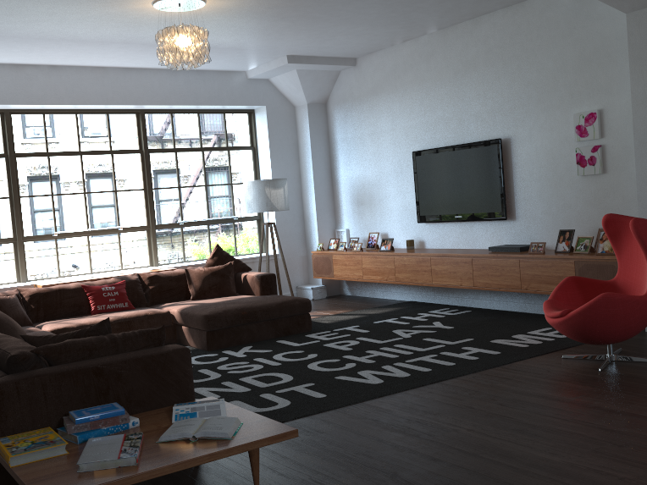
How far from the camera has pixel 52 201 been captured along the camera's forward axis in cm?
854

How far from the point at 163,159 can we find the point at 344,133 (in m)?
2.31

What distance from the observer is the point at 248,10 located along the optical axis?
6611 mm

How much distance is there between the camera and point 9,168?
8269 millimetres

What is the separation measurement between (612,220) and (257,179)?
556 cm

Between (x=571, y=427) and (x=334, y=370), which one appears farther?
(x=334, y=370)

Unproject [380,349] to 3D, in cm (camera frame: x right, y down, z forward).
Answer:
(47, 88, 620)

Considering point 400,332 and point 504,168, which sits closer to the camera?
point 400,332

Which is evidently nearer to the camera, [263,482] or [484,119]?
[263,482]

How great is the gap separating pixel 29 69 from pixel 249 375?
460 centimetres

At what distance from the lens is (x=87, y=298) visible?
738 centimetres

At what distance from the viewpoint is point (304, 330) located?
7.27 metres

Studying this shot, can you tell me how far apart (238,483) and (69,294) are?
4.43 metres

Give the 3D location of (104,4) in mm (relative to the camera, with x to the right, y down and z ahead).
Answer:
(-1774, -1929, 6051)

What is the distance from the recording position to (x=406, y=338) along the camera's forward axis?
6.59 meters

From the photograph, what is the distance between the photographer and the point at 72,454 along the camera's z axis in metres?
3.19

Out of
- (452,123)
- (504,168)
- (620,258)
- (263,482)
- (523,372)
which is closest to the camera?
(263,482)

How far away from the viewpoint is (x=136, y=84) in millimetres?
8753

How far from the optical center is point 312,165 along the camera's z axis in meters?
9.80

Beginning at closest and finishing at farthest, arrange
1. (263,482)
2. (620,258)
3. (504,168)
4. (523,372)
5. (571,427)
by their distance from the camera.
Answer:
1. (263,482)
2. (571,427)
3. (523,372)
4. (620,258)
5. (504,168)

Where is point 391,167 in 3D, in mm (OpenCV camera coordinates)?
(812, -898, 8949)

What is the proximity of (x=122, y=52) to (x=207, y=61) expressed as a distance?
2.02 m

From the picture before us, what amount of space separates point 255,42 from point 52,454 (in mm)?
5647
